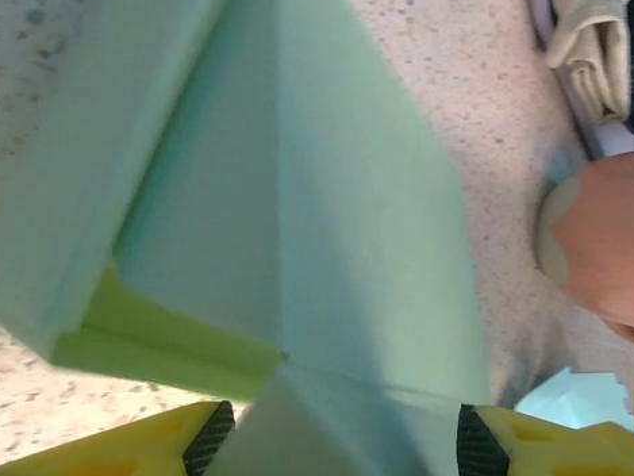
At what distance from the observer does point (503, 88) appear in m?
0.318

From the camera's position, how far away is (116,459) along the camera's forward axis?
2.80 inches

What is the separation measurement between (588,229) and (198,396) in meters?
0.254

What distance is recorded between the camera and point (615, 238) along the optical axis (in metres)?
0.302

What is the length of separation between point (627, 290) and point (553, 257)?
0.171 ft

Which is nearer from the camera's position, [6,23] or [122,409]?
[6,23]

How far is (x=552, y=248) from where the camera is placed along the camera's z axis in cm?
34.2

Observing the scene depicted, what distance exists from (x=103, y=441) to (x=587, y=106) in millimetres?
377

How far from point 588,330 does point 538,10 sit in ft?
0.883

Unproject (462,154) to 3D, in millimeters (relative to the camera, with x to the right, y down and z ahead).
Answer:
(83, -47, 294)

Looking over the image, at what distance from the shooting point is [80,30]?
0.156 metres

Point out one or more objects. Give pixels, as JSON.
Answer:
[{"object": "box", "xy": [312, 211]}]

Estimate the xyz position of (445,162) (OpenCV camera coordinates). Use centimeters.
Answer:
(6.9, -4.0, 28.1)

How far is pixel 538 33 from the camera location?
342 millimetres

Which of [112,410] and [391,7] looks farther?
[391,7]

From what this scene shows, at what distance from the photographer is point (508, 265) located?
338 millimetres

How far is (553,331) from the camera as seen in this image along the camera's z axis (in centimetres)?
39.2
